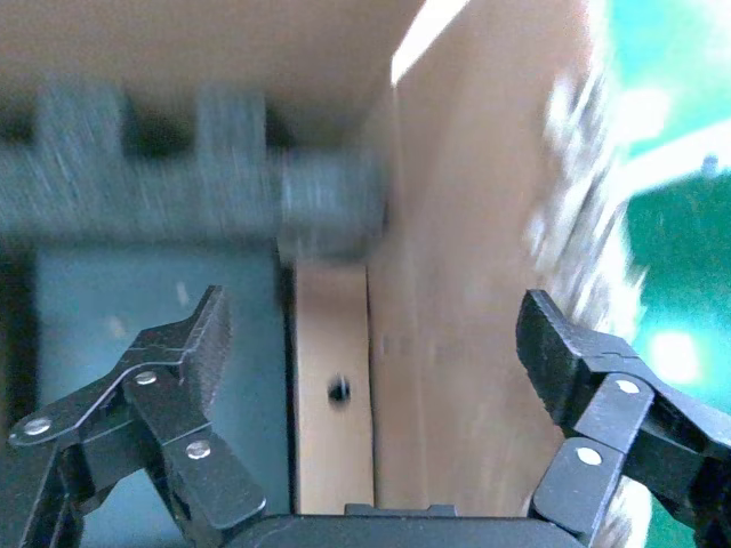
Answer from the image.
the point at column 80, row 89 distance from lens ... 10 inches
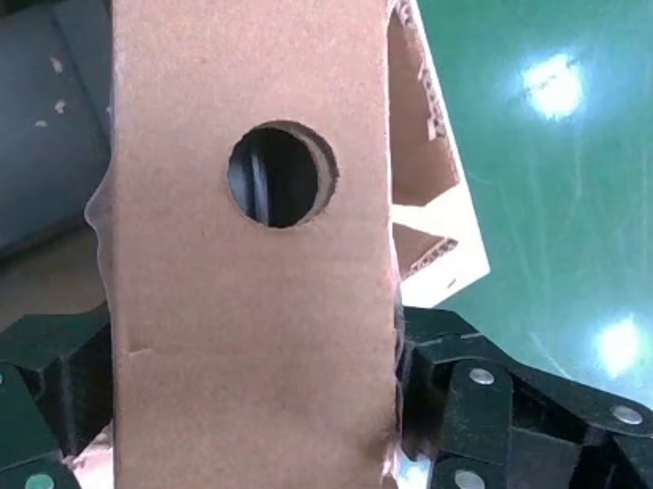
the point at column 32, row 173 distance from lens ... 21 inches
